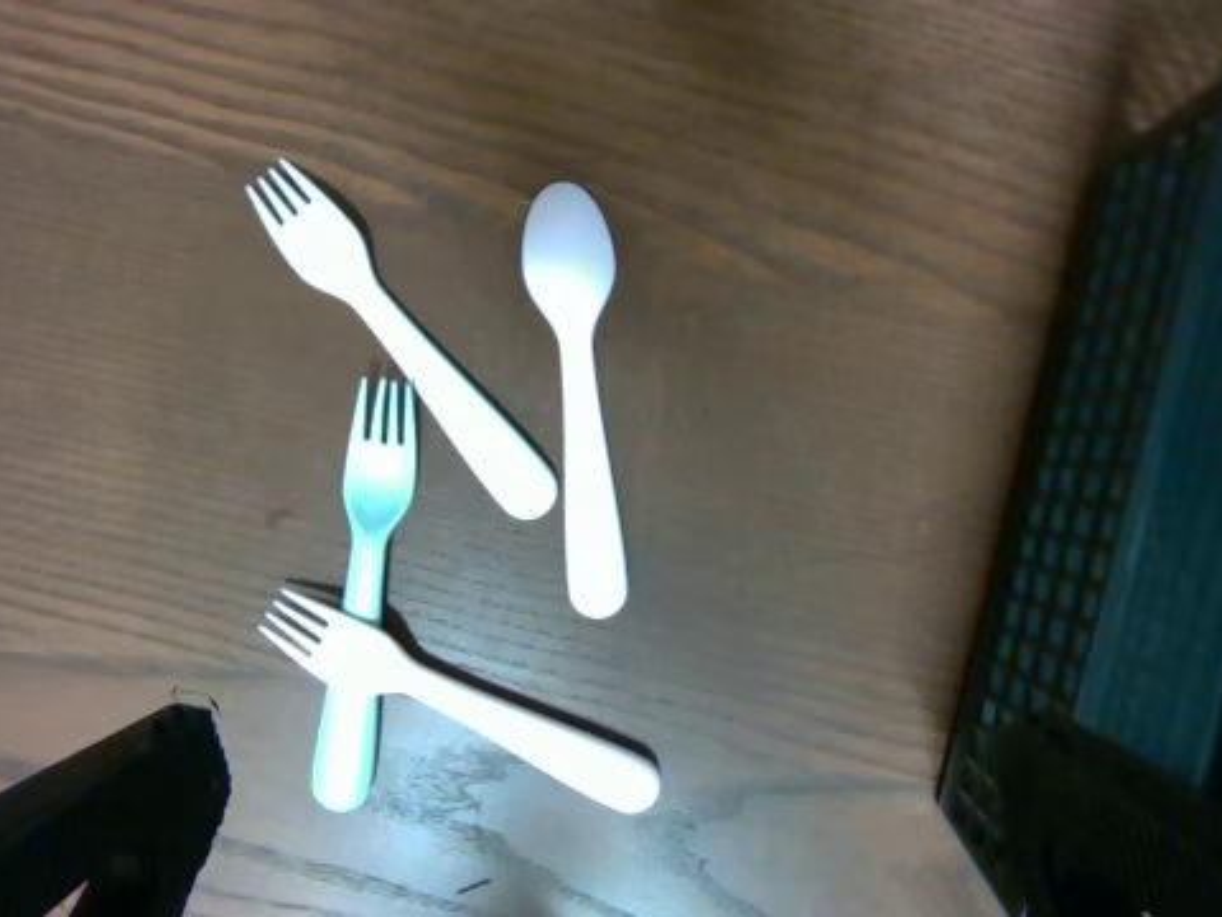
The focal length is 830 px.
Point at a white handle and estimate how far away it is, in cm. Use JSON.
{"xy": [576, 755], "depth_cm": 31.2}
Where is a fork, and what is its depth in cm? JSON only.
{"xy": [350, 653], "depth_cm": 30.1}
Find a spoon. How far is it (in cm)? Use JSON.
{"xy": [566, 230], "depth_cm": 30.2}
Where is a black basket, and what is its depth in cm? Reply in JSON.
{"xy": [1192, 625], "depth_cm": 31.7}
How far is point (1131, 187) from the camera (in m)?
0.289
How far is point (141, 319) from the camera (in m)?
0.303
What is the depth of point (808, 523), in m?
0.315
